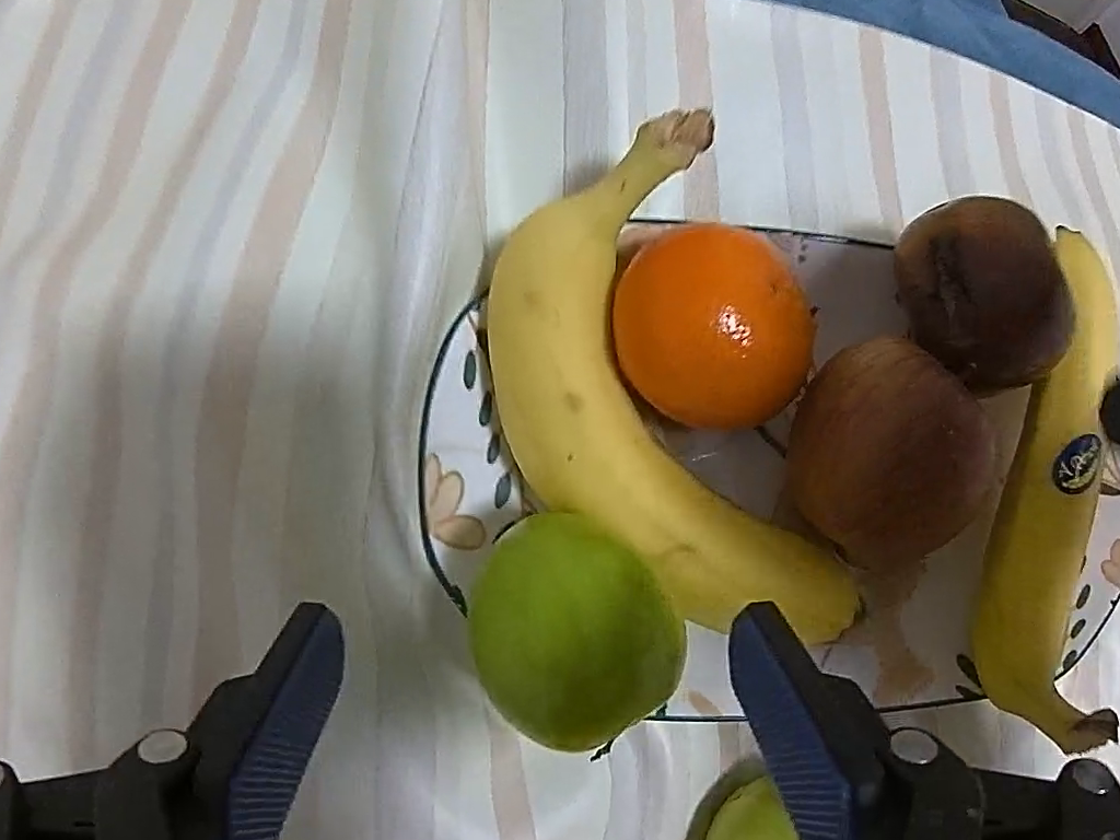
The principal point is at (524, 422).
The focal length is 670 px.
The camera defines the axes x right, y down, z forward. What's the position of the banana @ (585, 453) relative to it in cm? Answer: (1.4, 0.6, 17.8)
